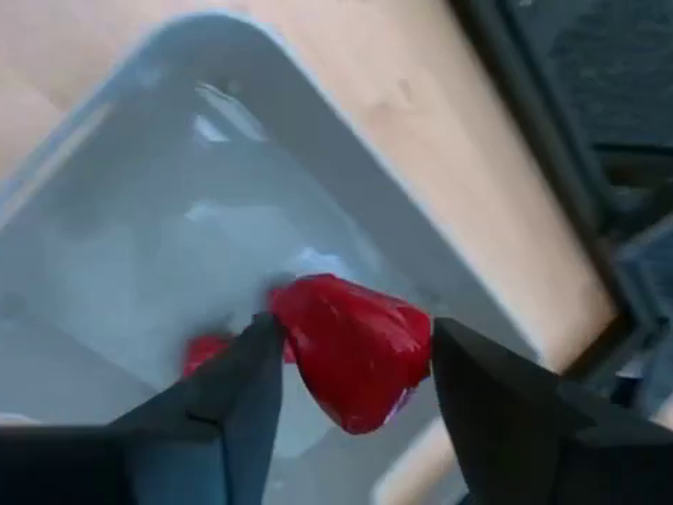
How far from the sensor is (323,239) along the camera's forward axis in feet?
0.734

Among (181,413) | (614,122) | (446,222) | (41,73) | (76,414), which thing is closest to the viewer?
(181,413)

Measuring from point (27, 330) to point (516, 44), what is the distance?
25.8 centimetres

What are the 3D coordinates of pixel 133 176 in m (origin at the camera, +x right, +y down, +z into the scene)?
(-0.083, -0.031, 0.184)

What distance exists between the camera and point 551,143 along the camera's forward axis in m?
0.244

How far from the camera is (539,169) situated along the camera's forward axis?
0.867ft

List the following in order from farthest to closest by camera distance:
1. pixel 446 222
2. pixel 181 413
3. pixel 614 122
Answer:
pixel 614 122
pixel 446 222
pixel 181 413

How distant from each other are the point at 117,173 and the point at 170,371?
0.095 meters

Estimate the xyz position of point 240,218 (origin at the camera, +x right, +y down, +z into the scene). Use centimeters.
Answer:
(-4.4, -1.6, 20.6)

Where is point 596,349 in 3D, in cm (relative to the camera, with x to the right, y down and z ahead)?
(17.9, 6.7, 31.6)

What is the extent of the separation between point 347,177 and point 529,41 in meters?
0.119

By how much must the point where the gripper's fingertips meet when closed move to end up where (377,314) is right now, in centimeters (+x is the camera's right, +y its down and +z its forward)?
(0.3, -0.4, 0.3)

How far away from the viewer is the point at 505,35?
216 mm

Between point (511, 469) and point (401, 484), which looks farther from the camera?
point (401, 484)

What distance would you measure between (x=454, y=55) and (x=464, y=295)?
0.120 m

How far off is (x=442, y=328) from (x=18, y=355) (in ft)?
0.606

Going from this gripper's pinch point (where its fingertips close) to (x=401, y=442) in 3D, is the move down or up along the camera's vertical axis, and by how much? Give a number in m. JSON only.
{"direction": "down", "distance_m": 0.073}

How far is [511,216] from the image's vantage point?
0.876 feet

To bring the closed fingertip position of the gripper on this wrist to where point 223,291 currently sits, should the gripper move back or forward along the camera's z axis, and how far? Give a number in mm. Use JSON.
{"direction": "forward", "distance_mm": 103}

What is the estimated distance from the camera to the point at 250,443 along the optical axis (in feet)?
0.228

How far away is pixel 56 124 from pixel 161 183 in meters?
0.045

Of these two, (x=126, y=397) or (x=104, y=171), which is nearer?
(x=104, y=171)

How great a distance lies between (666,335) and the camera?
317 millimetres

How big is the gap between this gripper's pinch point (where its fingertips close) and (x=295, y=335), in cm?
1.9

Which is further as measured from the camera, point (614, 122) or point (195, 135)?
point (614, 122)

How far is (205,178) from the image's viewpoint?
0.642 ft

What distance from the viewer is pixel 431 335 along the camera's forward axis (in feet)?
0.362
